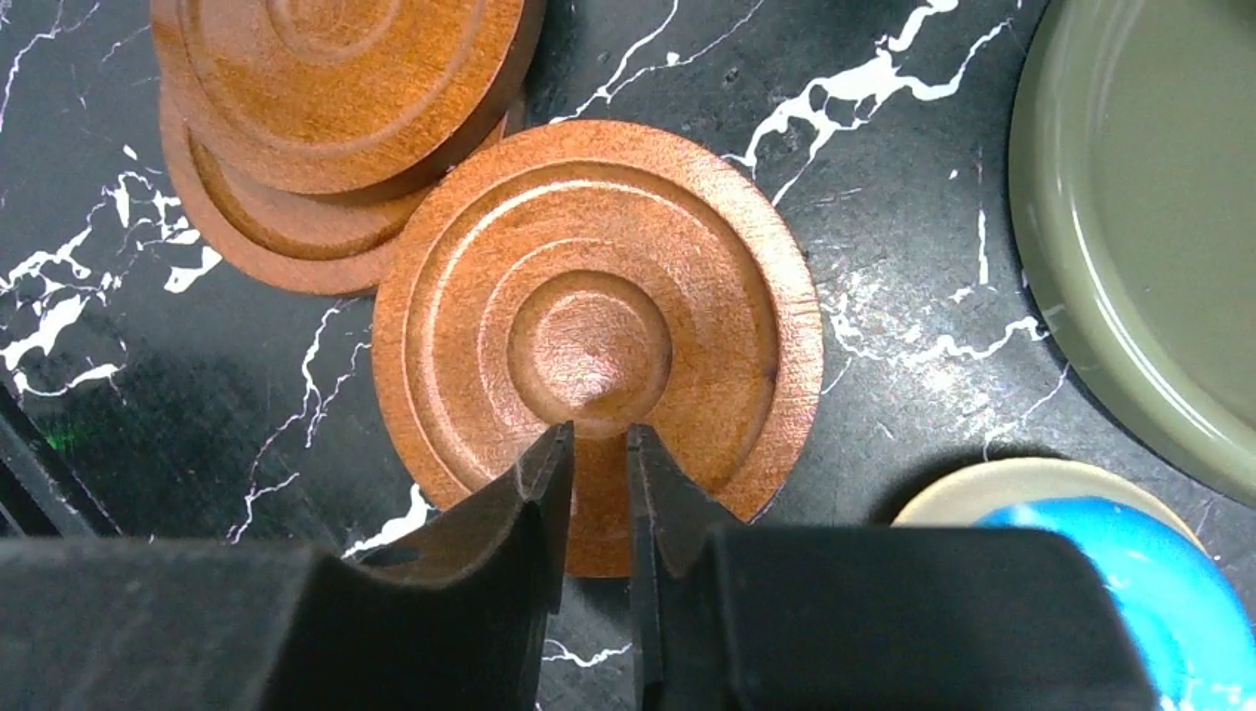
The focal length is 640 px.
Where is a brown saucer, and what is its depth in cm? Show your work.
Location: (594, 299)
Edges: (398, 240), (801, 444)
Span in the image = sqrt((801 - 398)**2 + (444 - 240)**2) = 452 px
True span ~ 10.8 cm
Depth = focal length * true span / span in the image = 640 * 10.8 / 452 = 15.3 cm
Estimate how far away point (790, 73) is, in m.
0.16
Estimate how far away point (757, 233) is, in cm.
14.6
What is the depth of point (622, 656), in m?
0.17
